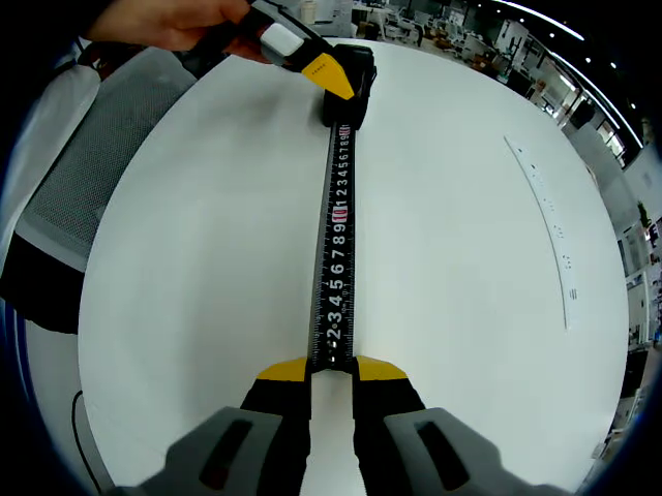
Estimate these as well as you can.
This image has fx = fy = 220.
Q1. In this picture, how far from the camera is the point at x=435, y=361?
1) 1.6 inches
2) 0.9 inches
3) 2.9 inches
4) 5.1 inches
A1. 4)

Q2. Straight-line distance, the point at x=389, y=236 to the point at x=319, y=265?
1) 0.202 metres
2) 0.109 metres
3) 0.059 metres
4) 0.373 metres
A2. 3)

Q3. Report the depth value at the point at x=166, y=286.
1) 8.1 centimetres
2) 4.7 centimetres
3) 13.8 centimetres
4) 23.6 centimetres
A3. 3)

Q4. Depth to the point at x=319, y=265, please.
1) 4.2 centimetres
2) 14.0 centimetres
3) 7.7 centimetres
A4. 2)

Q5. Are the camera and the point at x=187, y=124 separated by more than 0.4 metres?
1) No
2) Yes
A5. 1)

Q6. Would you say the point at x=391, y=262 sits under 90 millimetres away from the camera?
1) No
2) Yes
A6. 1)

